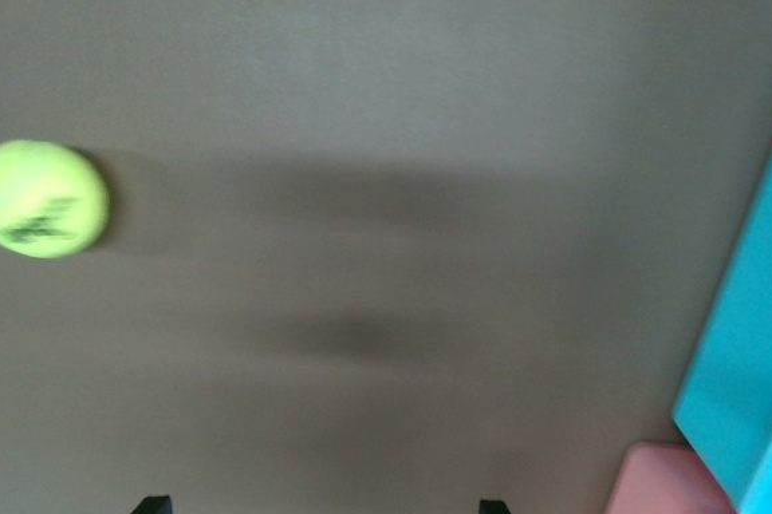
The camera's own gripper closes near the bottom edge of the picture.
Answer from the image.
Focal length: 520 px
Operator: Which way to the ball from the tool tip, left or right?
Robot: left
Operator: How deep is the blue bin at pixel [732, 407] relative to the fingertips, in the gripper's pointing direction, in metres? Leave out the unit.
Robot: 0.160
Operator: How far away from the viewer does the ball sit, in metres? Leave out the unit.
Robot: 0.291
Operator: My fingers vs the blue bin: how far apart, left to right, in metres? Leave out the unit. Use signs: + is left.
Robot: -0.245
